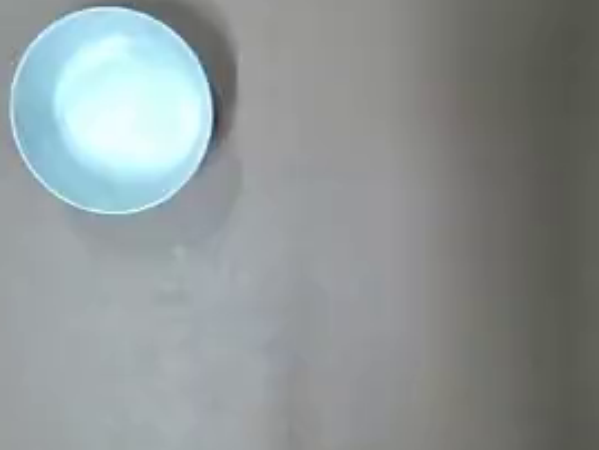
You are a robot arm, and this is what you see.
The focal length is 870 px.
**Question:** Compute the depth of the spot at (130, 197) in camera coordinates. Roughly is fine.
**Answer:** About 54 cm

**Question:** camera to the spot at (499, 281) distance pls
Roughly is fine.
**Answer:** About 55 cm

**Question:** Give me the depth of the spot at (163, 324). Roughly is fine.
**Answer:** About 57 cm

**Question:** For this image, determine the depth of the spot at (85, 308). Roughly is fine.
**Answer:** About 57 cm

**Question:** What's the camera's distance to the spot at (426, 108)? Roughly is fine.
**Answer:** About 54 cm

